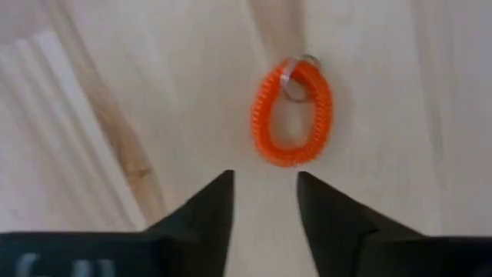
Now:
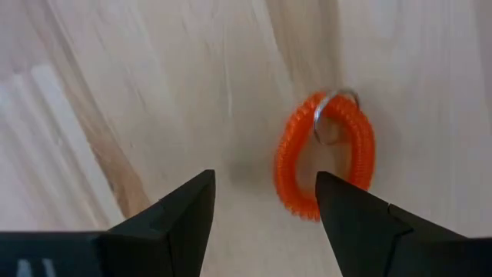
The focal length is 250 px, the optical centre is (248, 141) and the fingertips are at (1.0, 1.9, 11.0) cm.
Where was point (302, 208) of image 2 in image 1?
[274, 157]
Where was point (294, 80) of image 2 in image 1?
[266, 47]
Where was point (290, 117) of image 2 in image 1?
[263, 80]
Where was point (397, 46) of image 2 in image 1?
[351, 22]
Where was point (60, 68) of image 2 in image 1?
[63, 36]
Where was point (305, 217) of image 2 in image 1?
[277, 165]
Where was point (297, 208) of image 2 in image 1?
[270, 159]
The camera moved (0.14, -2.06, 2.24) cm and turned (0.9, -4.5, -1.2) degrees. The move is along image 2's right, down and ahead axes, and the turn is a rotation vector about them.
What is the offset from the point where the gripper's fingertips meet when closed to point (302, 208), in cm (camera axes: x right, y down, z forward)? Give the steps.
In image 1: (274, 157)
Lens distortion: small
With the camera's turn undone = (274, 157) rotated by (-0.9, 4.5, 1.2) degrees = (294, 162)
Shift in y = 162 - 208 = -46 px
Pixels from centre = 162 - 141 = 21 px
Depth = (focal length · move down - pixels from centre · move ahead) / shift = (250 · (-2.06) - 21 · 2.24) / (-46) = (-515 - 47.04) / (-46) = -562.04 / (-46) = 12.2 cm
Right of the camera = (x - centre x) · depth / focal length = (302 - 248) · 12.2 / 250 = 2.6 cm
Down from the camera = (y - centre y) · depth / focal length = (208 - 141) · 12.2 / 250 = 3.3 cm
From the fingertips = (right, down, depth) - fingertips = (2.6, 3.3, 12.2) - (1.0, 1.9, 11.0) = (1.6, 1.4, 1.2) cm
Between the fingers? maybe
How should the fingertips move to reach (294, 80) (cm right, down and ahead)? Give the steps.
In image 1: (266, 47)
Lens distortion: small
With the camera's turn undone = (266, 47) rotated by (-0.9, 4.5, 1.2) degrees = (288, 51)
Shift in y = 51 - 80 = -29 px
Pixels from centre = 51 - 141 = -90 px
Depth = (focal length · move down - pixels from centre · move ahead) / shift = (250 · (-2.06) - (-90) · 2.24) / (-29) = (-515 - (-201.6)) / (-29) = -313.4 / (-29) = 10.8 cm
Right of the camera = (x - centre x) · depth / focal length = (294 - 248) · 10.8 / 250 = 2.0 cm
Down from the camera = (y - centre y) · depth / focal length = (80 - 141) · 10.8 / 250 = -2.6 cm
From the fingertips = (right, down, depth) - fingertips = (2.0, -2.6, 10.8) - (1.0, 1.9, 11.0) = (1.0, -4.5, -0.2) cm
Between the fingers? no
